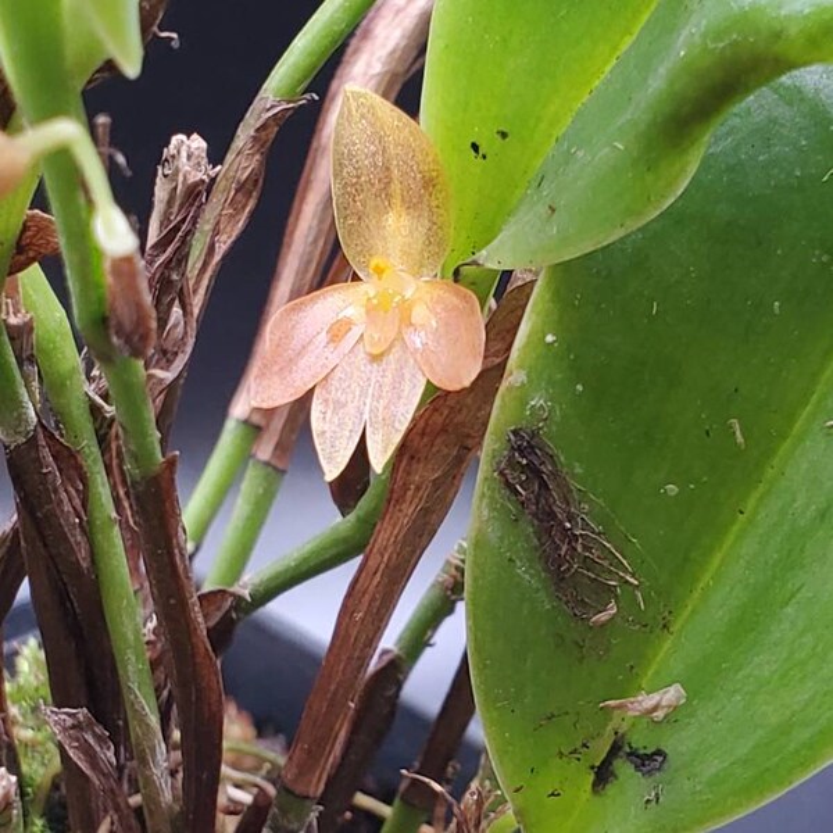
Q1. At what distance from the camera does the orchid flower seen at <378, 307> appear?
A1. Looks like 7.7 cm.

